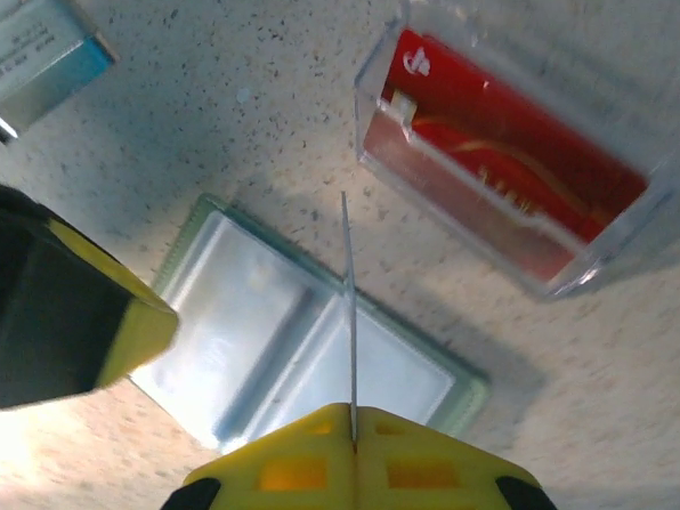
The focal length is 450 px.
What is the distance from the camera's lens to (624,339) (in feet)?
0.549

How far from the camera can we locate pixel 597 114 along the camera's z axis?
6.87 inches

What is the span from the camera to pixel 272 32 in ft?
0.722

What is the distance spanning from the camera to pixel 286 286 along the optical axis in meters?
0.200

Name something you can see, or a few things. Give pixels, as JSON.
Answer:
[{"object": "thin blue credit card", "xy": [354, 364]}, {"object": "small clear plastic box", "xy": [381, 65]}]

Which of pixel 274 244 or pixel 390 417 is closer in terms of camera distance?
pixel 390 417

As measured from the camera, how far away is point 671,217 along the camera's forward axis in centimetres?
16.5

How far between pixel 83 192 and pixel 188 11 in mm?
113

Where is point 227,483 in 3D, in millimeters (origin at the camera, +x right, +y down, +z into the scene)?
(-16, 32, 61)

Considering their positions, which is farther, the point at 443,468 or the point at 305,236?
the point at 305,236

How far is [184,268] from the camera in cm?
21.8

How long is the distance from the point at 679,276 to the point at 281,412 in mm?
170

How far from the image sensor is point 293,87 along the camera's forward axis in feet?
0.705

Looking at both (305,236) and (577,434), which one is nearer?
(577,434)

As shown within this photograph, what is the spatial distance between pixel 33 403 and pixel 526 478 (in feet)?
0.499

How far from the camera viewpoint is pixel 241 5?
226 millimetres

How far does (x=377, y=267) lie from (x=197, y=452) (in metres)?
0.128

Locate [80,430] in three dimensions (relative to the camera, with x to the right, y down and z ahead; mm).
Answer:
(-142, 96, 243)
